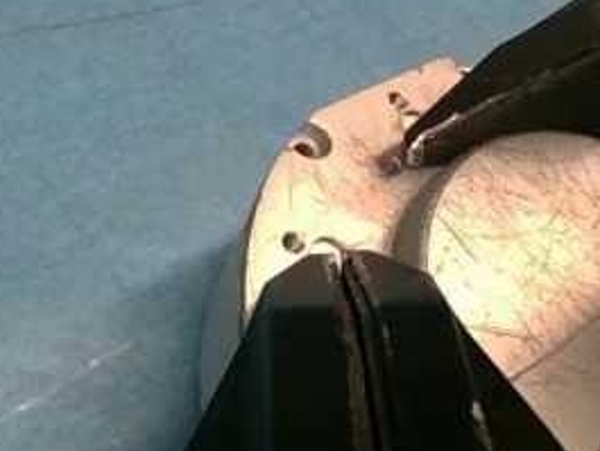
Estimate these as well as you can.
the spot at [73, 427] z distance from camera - 130 millimetres
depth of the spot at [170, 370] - 139 millimetres
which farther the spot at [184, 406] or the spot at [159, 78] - The spot at [159, 78]
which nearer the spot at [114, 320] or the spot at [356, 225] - The spot at [356, 225]
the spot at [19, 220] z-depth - 140 millimetres
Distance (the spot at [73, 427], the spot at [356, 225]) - 53 millimetres
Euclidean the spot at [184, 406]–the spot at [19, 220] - 39 millimetres
